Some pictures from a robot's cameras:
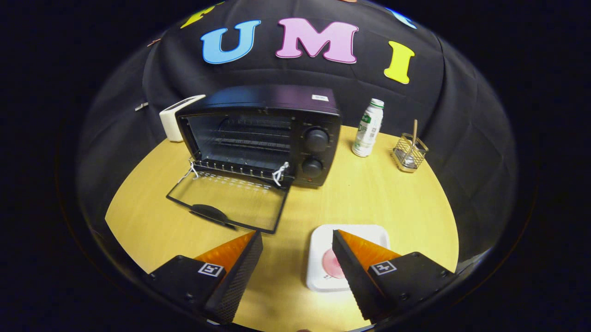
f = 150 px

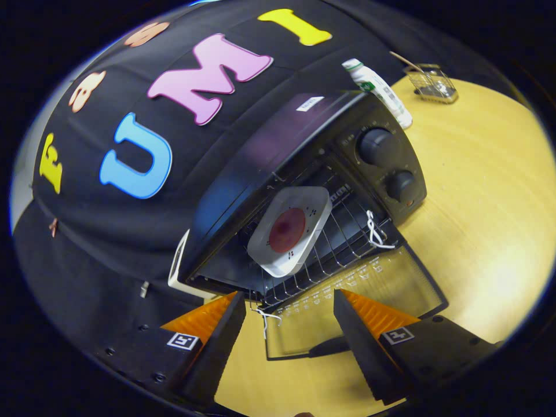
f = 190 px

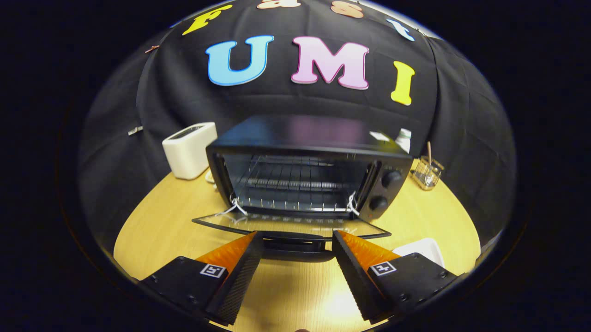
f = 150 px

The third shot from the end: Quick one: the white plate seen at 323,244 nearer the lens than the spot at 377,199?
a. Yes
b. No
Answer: a
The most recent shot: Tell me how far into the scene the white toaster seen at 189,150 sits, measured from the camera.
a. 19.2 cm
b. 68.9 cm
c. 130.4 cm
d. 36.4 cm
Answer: d
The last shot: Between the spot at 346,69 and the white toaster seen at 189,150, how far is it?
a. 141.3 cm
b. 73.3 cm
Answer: b
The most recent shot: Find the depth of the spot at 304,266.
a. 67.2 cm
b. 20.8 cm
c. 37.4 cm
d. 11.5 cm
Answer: b
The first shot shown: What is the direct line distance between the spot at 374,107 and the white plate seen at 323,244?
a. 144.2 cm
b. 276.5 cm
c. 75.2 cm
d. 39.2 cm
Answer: d
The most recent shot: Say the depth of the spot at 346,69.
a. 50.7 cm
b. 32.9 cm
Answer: a
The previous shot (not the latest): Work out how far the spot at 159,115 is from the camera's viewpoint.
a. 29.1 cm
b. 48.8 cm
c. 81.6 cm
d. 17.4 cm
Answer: b
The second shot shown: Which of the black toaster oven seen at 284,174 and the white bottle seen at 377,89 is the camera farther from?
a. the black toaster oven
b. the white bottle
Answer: b
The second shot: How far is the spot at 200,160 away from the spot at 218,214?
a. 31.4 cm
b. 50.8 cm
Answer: b
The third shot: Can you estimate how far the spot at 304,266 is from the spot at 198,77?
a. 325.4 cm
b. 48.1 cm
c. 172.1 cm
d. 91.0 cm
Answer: d
